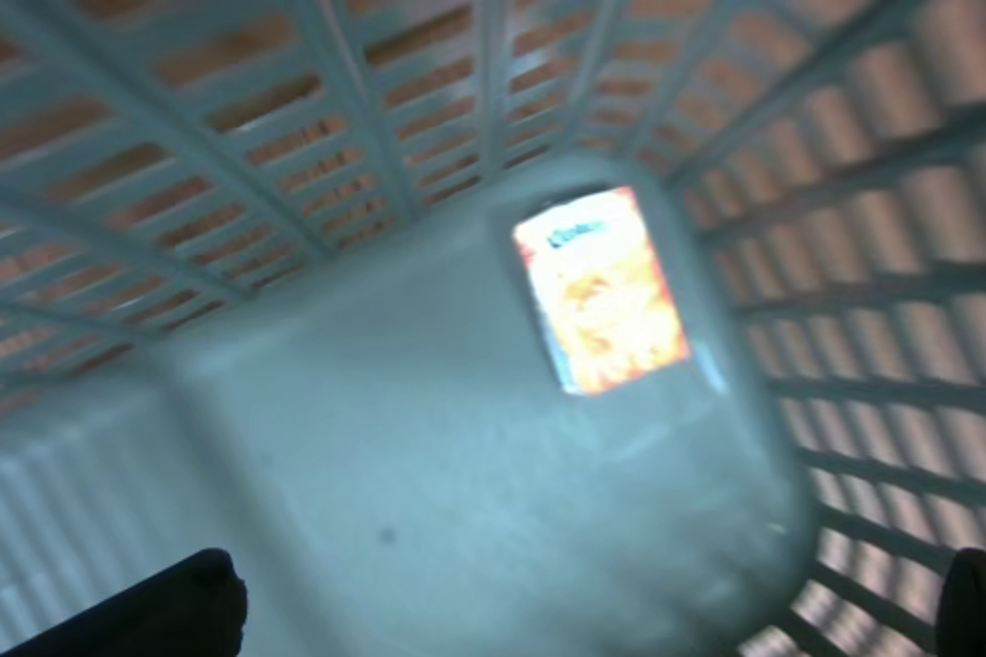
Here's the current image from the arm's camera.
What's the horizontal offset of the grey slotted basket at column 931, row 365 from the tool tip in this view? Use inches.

4.4 inches right.

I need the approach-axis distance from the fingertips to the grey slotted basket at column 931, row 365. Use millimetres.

100 millimetres.

